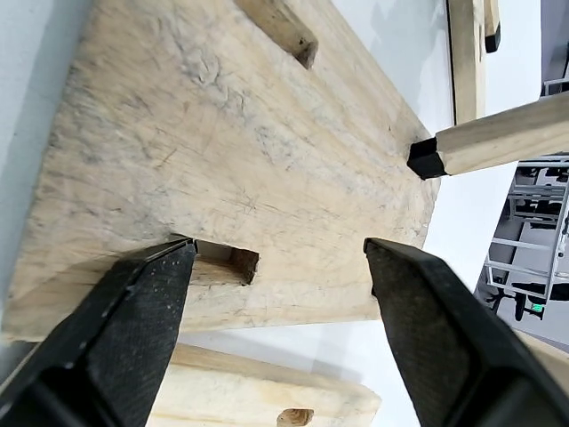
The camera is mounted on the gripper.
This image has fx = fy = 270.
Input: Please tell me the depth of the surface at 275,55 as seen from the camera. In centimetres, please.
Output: 9.1 centimetres
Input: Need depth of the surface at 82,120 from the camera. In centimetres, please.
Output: 6.7 centimetres
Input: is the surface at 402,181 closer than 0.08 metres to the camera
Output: no
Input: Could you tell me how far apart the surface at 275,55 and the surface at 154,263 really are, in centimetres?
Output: 7.7 centimetres
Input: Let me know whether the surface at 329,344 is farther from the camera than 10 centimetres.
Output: yes
